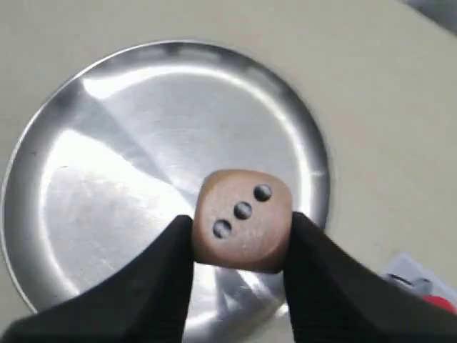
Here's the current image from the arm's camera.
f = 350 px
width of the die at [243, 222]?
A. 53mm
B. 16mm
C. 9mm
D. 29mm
D
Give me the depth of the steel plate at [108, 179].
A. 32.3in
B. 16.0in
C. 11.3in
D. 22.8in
C
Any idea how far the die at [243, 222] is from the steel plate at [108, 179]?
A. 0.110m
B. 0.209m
B
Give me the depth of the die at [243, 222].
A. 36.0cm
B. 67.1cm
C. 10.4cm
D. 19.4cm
C
